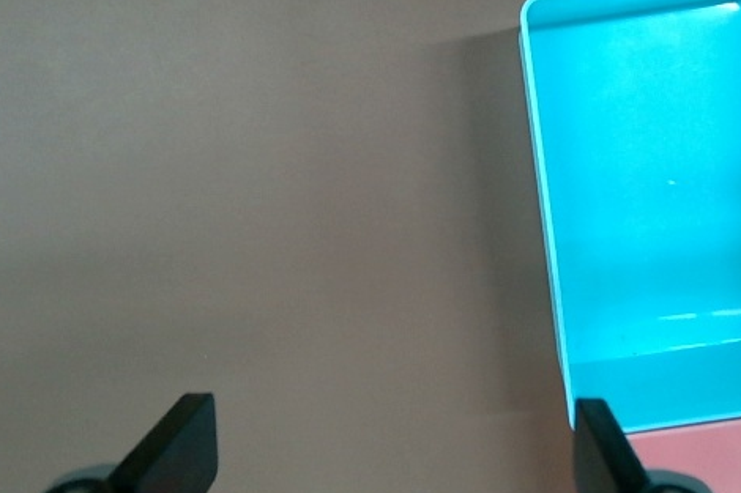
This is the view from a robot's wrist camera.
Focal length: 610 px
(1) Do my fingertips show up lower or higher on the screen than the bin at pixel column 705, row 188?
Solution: Lower
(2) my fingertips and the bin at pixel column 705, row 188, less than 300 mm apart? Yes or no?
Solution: No
